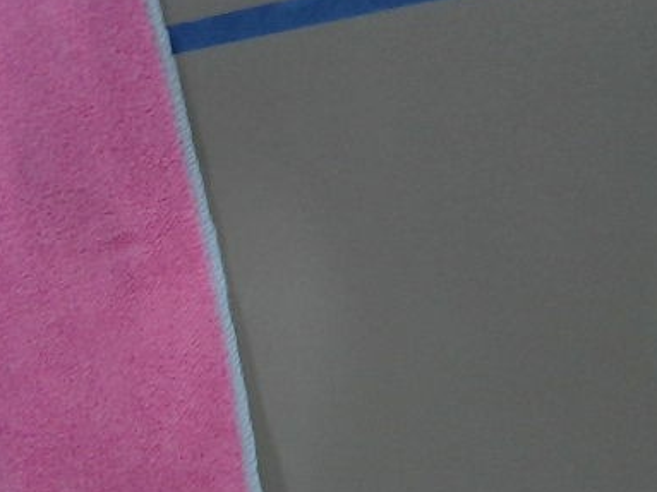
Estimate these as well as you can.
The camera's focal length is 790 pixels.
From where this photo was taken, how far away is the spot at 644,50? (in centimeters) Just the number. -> 24.0
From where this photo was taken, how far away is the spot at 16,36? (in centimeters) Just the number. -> 28.4
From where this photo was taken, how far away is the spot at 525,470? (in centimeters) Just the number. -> 26.0
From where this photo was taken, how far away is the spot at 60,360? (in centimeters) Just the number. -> 29.1
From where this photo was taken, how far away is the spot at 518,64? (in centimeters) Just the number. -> 24.8
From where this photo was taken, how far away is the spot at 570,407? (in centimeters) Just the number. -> 25.5
